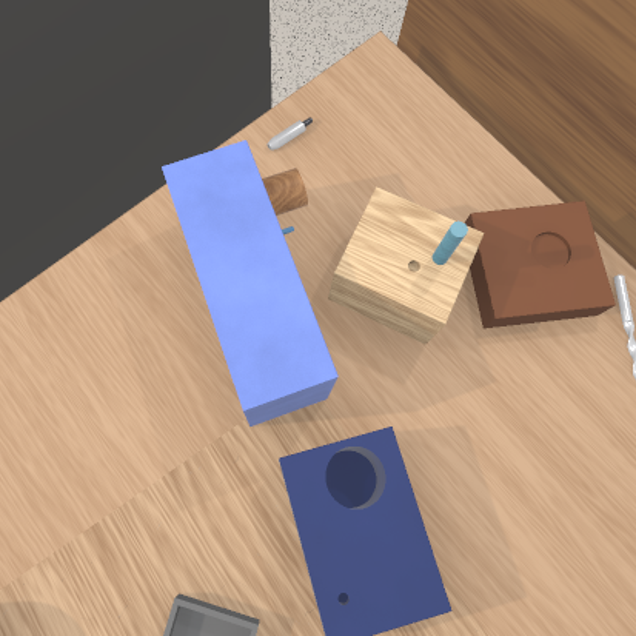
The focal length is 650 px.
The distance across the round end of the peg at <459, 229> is 0.012 meters.
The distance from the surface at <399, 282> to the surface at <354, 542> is 0.184 meters.
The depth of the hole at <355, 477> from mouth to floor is 0.047 meters.
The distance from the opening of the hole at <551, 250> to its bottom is 0.005 meters.
